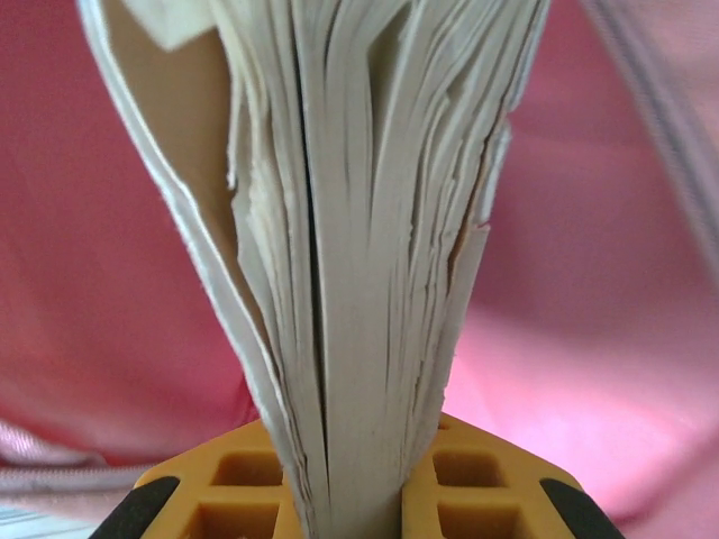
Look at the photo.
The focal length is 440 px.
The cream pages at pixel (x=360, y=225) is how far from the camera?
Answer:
Approximately 5.5 cm
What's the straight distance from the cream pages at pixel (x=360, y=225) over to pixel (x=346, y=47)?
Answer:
Approximately 2.0 cm
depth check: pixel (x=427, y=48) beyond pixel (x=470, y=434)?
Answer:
Nope
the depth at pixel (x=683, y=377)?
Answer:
Approximately 12.2 cm
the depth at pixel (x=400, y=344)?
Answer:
Approximately 6.0 cm
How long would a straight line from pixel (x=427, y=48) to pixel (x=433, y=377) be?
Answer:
Approximately 4.5 cm
